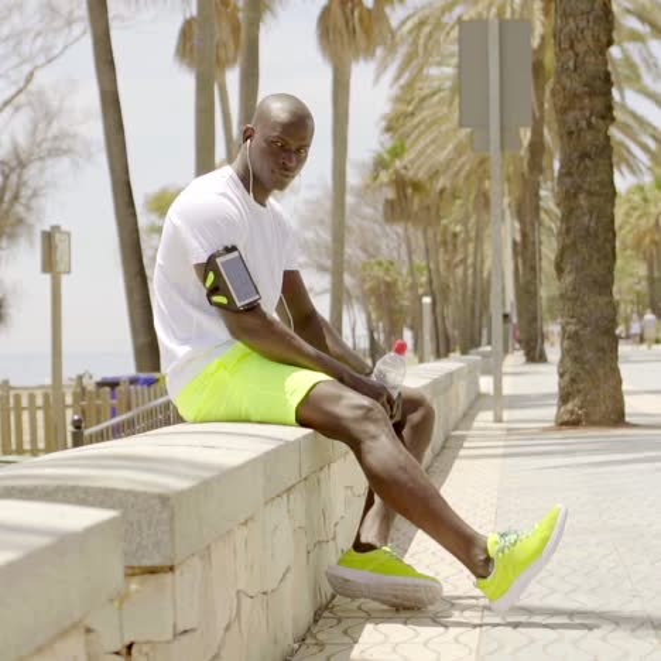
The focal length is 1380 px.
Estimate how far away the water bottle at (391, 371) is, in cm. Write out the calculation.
Edge pixels: (396, 340), (396, 396)
Actual span ≈ 20.0 cm
Span in the image = 396 - 340 = 56 px
Depth = focal length × actual span / span in the image = 1380 × 20.0 / 56 = 492.9 cm
